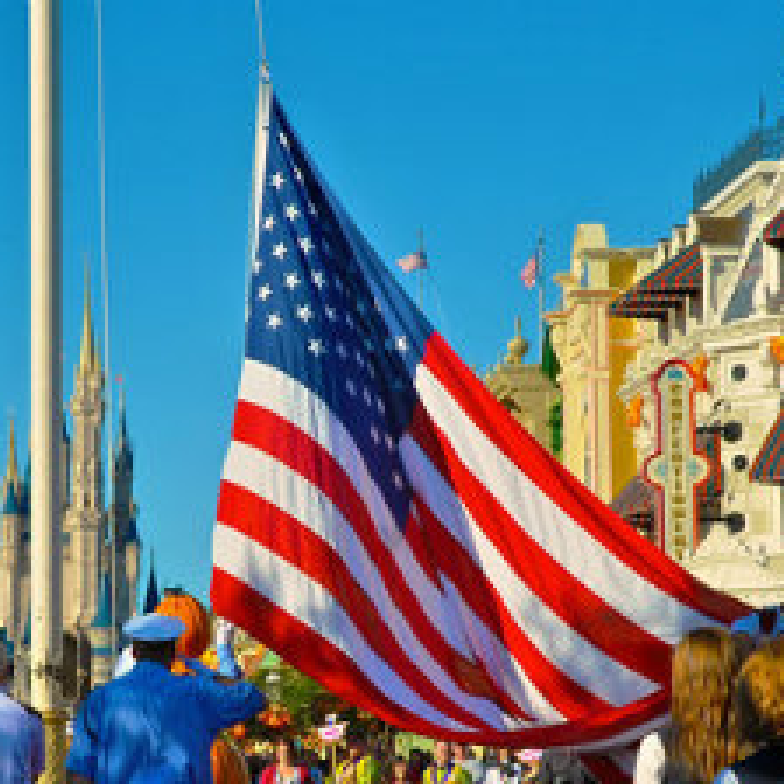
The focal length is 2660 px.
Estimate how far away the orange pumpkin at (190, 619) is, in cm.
1418.0
